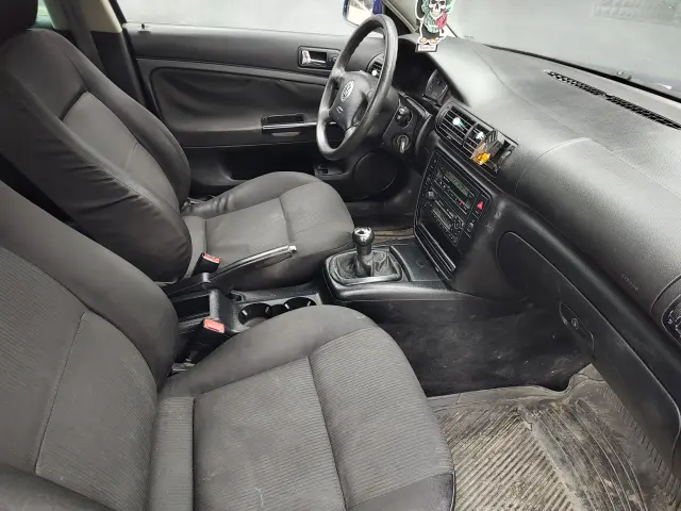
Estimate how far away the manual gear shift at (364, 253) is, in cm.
104.6
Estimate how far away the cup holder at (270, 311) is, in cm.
101.8
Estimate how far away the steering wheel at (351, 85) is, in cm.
121.1
